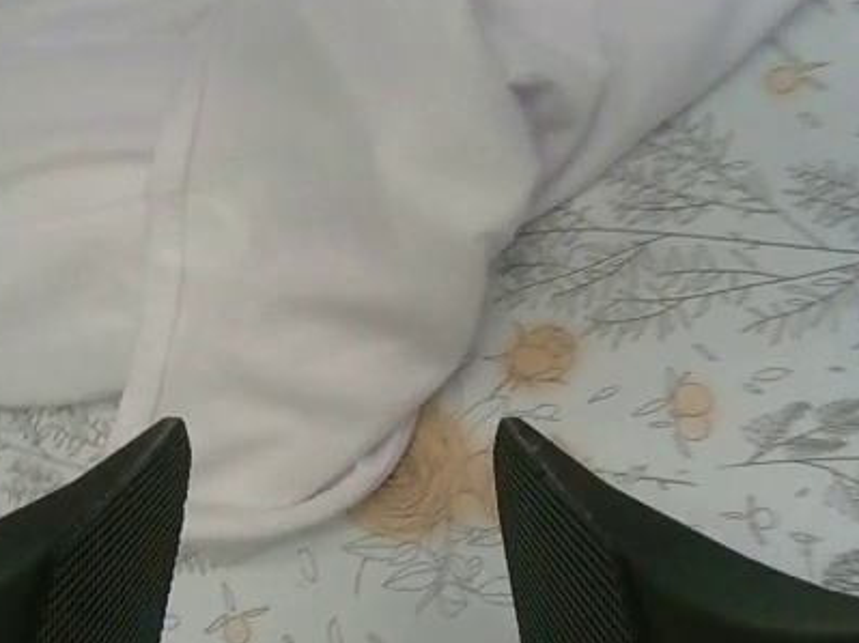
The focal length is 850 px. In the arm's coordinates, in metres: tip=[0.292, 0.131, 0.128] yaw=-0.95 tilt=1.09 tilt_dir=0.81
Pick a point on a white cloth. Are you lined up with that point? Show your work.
White cloth: at (190, 136)
Where the gripper would land if lowered straight down: (479, 458)
Offset right in the picture ≈ -0.092 m
Offset up in the picture ≈ 0.110 m
Picture right, in the arm's axes = (cos(yaw), sin(yaw)) = (cos(-0.95), sin(-0.95)) = (0.582, -0.813)
Picture up, in the arm's axes = (-sin(yaw), cos(yaw)) = (0.813, 0.582)
Move = offset right × picture right + offset up × picture up = -0.092 × (0.582, -0.813) + 0.110 × (0.813, 0.582) = (0.036, 0.139) m
Goal = tip + move = (0.292, 0.131) + (0.036, 0.139) = (0.328, 0.270) m
Length of the move = √(0.036² + 0.139²) = 0.144 m
Lined up (within 0.02 m)? 0.144 ≥ 0.02, so no
